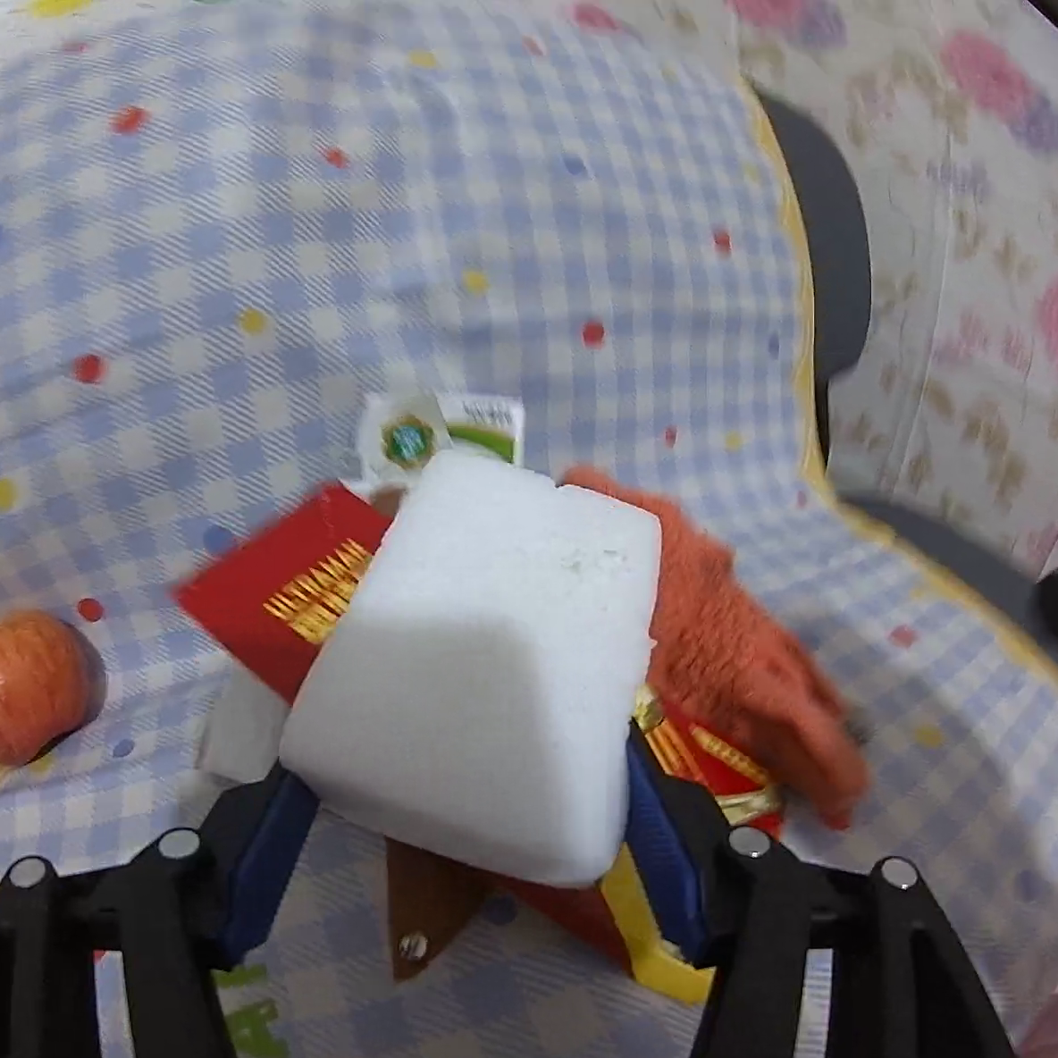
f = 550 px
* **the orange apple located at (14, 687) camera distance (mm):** 176
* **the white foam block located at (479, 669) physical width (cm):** 6.2
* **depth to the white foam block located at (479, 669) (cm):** 10.8
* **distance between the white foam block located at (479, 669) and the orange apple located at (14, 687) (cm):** 20.8
